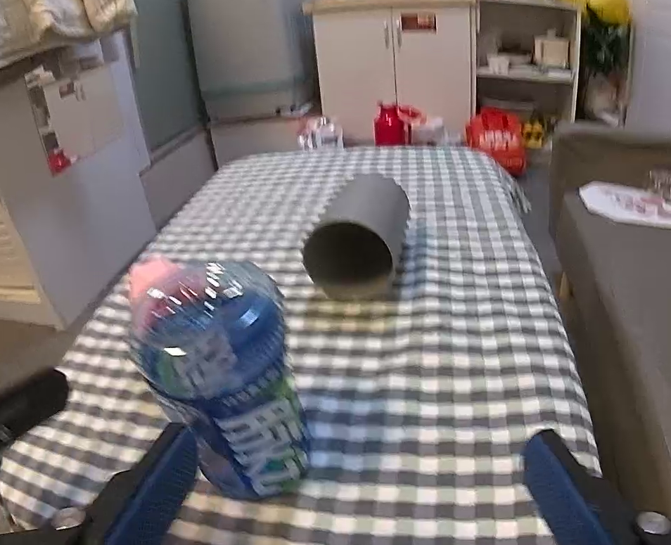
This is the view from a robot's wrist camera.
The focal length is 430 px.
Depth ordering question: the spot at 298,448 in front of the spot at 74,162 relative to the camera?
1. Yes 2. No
1. Yes
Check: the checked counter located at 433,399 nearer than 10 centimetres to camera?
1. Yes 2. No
2. No
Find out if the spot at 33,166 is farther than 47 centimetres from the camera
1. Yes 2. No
1. Yes
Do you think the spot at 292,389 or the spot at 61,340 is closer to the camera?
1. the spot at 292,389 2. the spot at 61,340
1. the spot at 292,389
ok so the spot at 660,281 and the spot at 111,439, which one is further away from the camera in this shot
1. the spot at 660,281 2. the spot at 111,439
1. the spot at 660,281
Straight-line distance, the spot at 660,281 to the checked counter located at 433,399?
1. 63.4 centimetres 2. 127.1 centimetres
1. 63.4 centimetres
